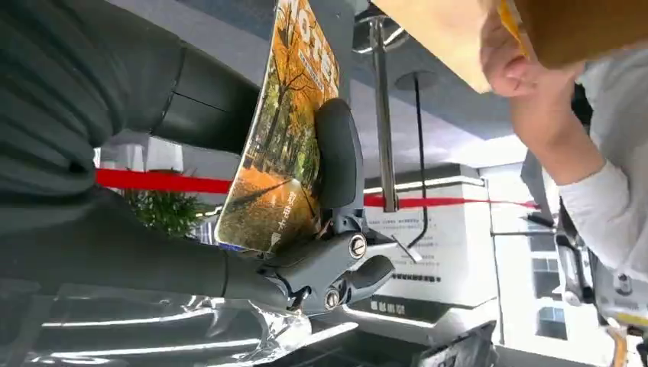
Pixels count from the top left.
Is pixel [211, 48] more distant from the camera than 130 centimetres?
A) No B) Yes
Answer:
B
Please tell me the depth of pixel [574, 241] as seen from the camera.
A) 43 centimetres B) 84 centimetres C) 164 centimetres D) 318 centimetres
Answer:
C
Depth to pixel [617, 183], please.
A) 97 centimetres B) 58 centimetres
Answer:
B
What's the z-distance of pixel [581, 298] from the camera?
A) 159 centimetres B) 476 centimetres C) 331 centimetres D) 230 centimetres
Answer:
A
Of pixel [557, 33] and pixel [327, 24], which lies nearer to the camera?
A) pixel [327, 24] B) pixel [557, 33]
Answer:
B
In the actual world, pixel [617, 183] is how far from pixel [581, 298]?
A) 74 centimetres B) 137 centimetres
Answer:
B
